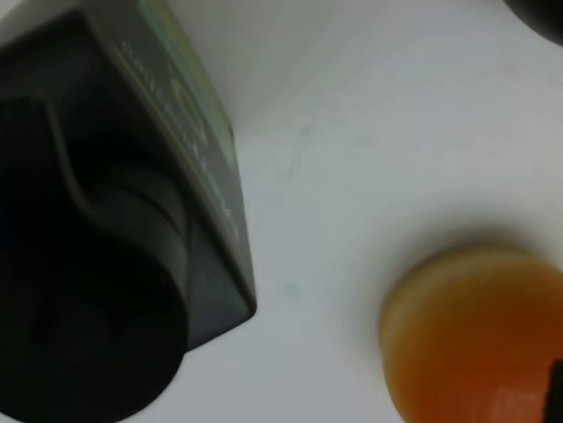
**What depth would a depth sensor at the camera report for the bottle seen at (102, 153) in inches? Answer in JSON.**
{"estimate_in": 5.6}

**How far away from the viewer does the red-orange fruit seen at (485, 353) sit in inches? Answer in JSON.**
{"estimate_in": 9.0}

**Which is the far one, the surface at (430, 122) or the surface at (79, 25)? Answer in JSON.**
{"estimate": "surface at (430, 122)"}

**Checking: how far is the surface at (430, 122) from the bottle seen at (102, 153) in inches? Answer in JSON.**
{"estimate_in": 5.2}

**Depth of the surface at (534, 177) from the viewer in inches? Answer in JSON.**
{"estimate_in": 10.2}

